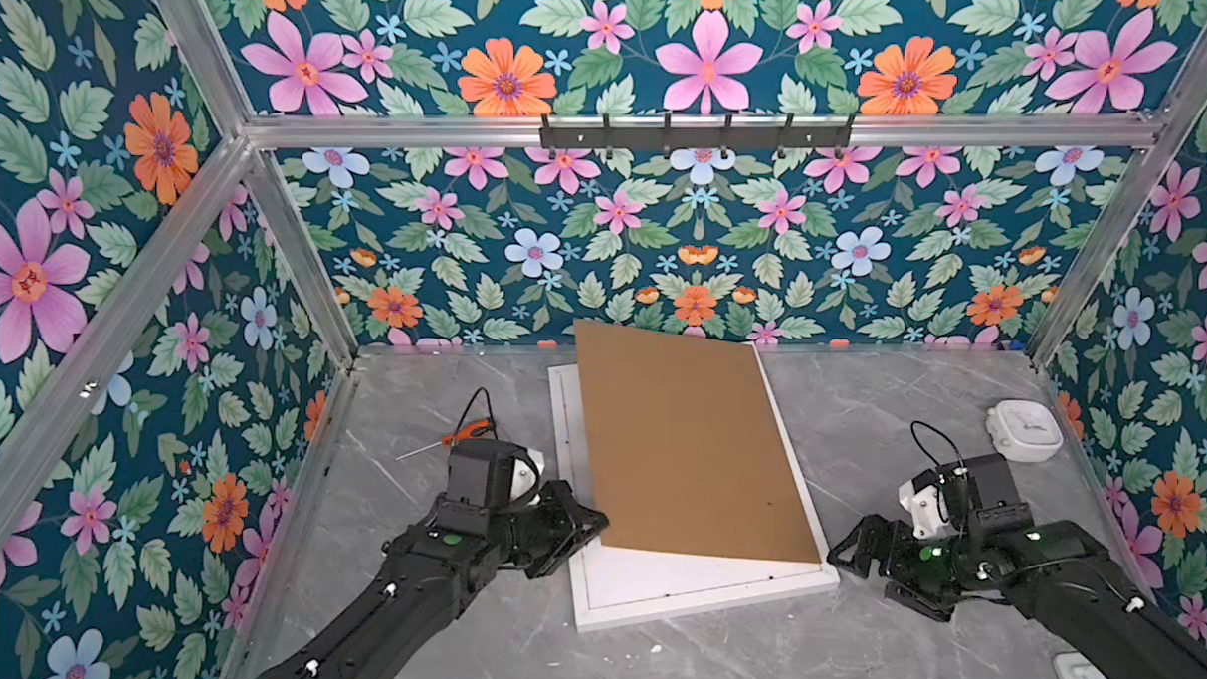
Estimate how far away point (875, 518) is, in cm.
77.6
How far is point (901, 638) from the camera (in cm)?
91.8
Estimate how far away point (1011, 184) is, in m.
1.027
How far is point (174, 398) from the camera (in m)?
0.852
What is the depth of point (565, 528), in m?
0.754
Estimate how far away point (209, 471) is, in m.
0.917
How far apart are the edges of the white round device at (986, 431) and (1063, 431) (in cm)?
11.7
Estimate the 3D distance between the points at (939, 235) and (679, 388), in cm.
45.5
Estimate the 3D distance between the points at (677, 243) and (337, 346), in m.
0.598
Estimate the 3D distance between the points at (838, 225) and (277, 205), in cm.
80.0
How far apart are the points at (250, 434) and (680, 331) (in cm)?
66.3
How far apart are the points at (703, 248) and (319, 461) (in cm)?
67.1
